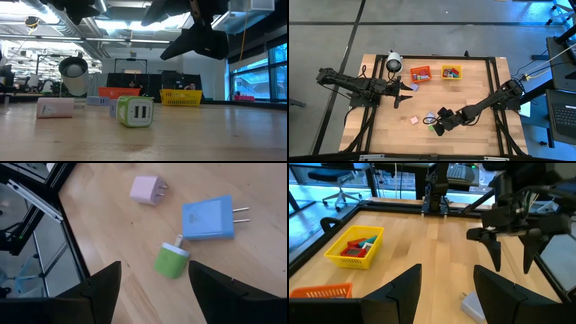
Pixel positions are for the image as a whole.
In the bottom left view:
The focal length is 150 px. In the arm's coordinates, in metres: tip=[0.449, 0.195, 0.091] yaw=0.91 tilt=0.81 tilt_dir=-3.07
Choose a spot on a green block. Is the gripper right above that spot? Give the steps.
Green block: at (171, 259)
Spot straight below the gripper: (195, 270)
Gap right in the picture ≈ -0.018 m
Gap up in the picture ≈ 0.011 m
Picture right, in the arm's axes = (cos(yaw), sin(yaw)) = (cos(0.91), sin(0.91)) = (0.614, 0.790)
Picture up, in the arm's axes = (-sin(yaw), cos(yaw)) = (-0.790, 0.614)
Move = gap right × picture right + gap up × picture up = -0.018 × (0.614, 0.790) + 0.011 × (-0.790, 0.614) = (-0.020, -0.007) m
New position = tip + move = (0.449, 0.195) + (-0.020, -0.007) = (0.429, 0.188) m
Distance to move = √((-0.020)² + (-0.007)²) = 0.021 m
Lined up (within 0.02 m)? 0.021 ≥ 0.02, so no
